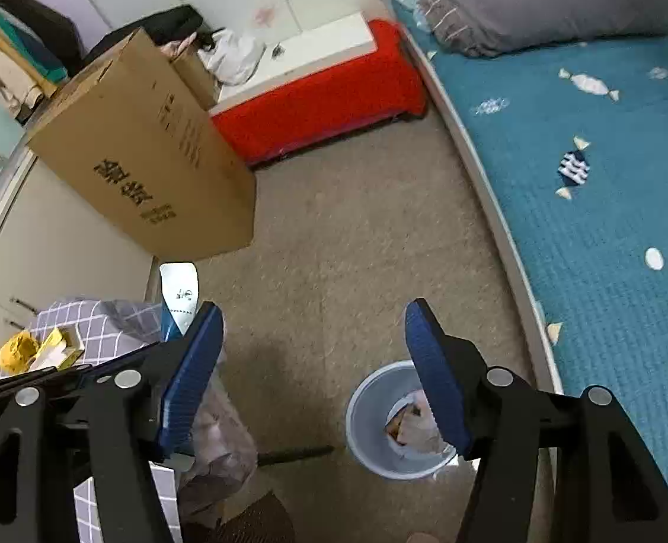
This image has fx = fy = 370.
Measure the straight-line distance from the point at column 101, row 88 to the point at column 258, row 313. Report lengths in cm. A rough figure will do. Format: JSON

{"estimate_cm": 85}

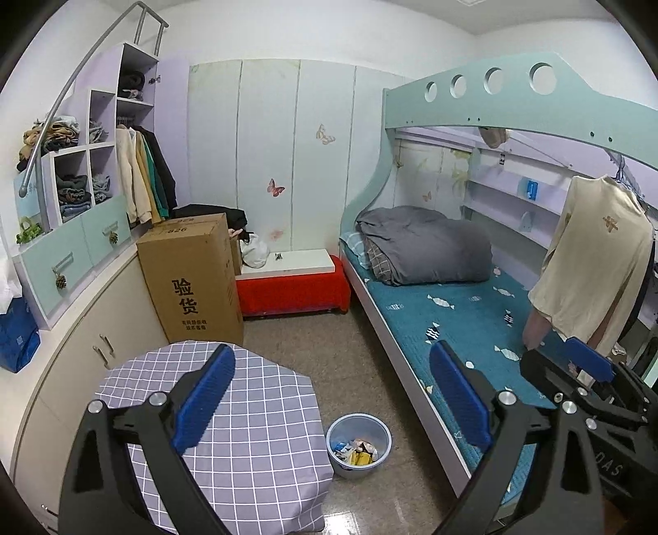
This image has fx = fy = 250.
Measure the straight-line distance from the point at column 258, row 317 to the point at column 166, row 197. Report lengths in cm. A rough figure will do. Format: JSON

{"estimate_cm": 107}

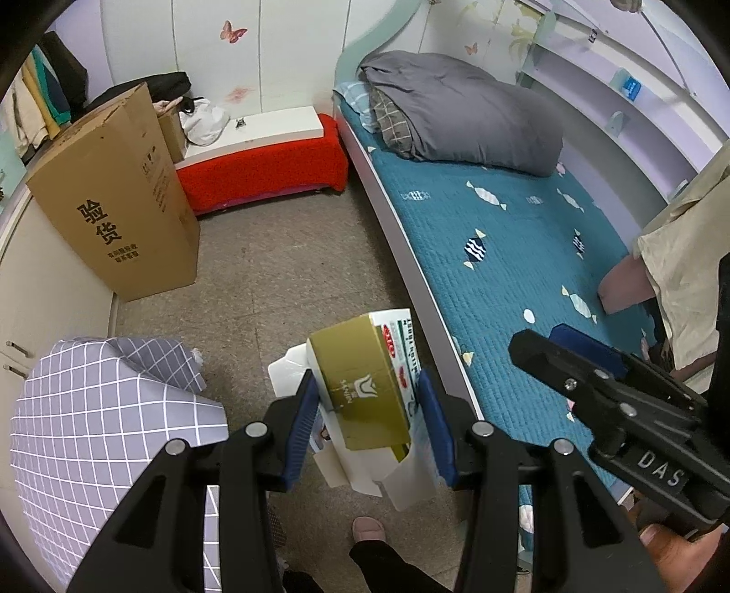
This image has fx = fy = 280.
Measure the straight-line distance from the point at column 337, row 255 to the point at column 221, row 398. Report lengths in cm. A rough figure will do. Format: JSON

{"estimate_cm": 76}

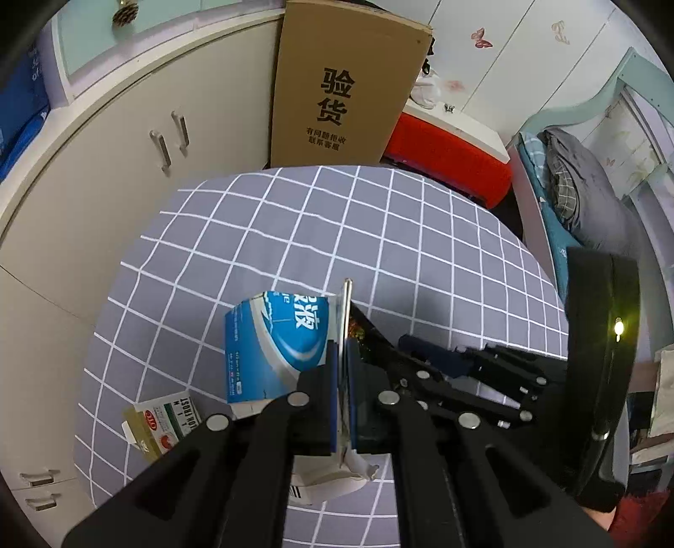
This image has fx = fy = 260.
Measure the straight-line distance from the point at column 488, row 163 to the point at column 477, row 337. Report lengths in cm. A rough figure will do. Format: JSON

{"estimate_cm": 126}

